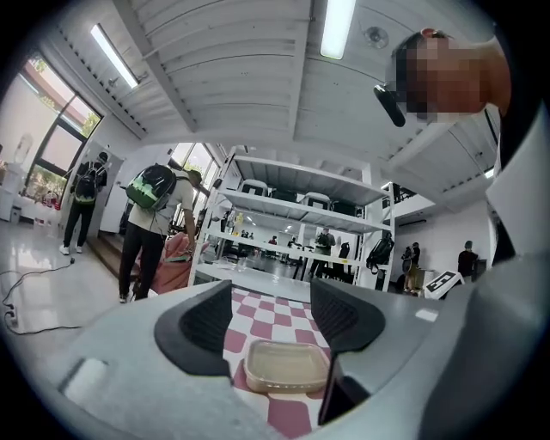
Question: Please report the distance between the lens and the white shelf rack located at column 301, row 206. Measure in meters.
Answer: 1.268 m.

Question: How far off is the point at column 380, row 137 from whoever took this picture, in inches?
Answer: 63.9 in.

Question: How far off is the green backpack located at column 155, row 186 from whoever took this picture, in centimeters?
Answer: 90.6 cm.

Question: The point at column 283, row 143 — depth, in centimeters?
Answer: 210.8 cm.

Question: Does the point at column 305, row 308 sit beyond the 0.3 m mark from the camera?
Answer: Yes.

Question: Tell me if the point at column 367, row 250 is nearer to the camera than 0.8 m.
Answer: No.

